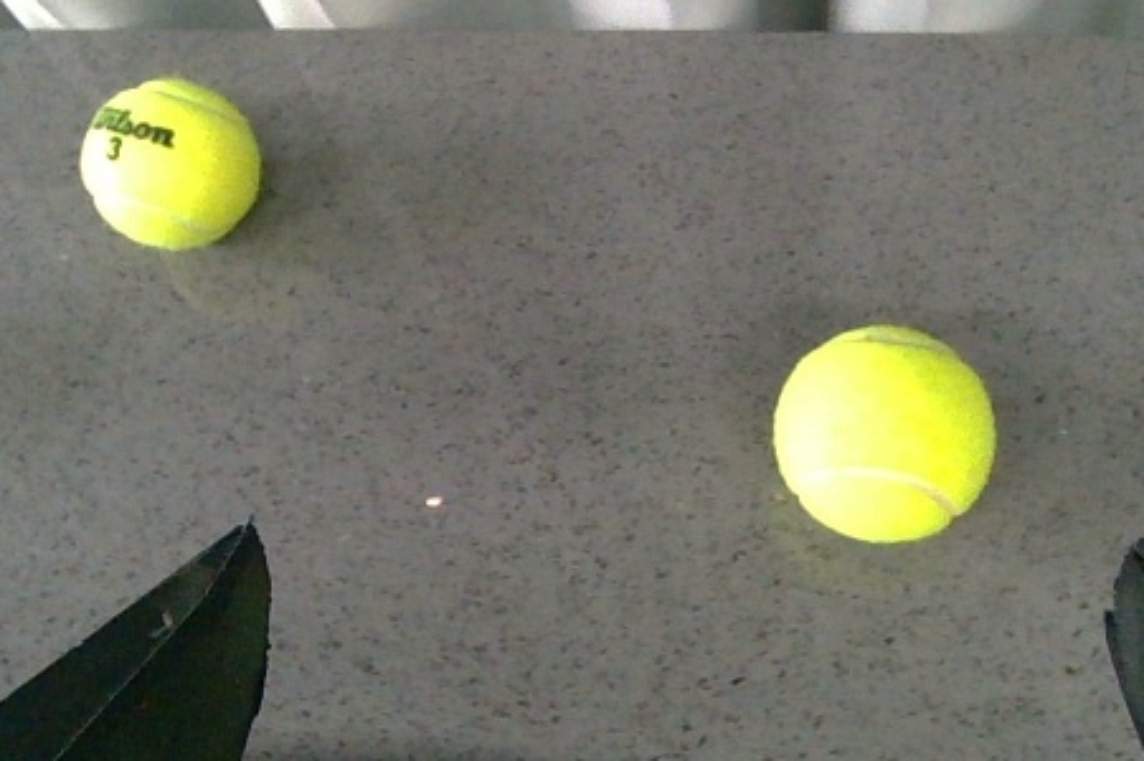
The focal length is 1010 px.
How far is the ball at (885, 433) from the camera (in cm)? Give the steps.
Actual size ≈ 6.6 cm
Opposite edges: (774, 433), (993, 433)
Apparent size = 993 − 774 = 219 px
Depth = focal length × actual size / apparent size = 1010 × 6.6 / 219 = 30.4 cm
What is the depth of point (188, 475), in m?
0.397
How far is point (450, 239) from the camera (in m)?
0.437
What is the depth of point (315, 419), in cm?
40.1
